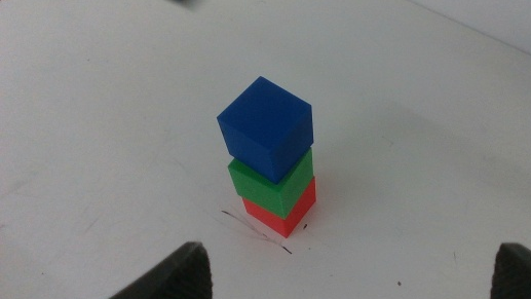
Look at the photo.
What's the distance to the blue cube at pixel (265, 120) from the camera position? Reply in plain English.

Roughly 34 cm.

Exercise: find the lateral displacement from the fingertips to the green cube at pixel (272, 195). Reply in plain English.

Close to 5 cm left.

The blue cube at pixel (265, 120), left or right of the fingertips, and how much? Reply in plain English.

Something like 5 cm left.

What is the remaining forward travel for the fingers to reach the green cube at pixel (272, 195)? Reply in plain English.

Close to 25 cm.

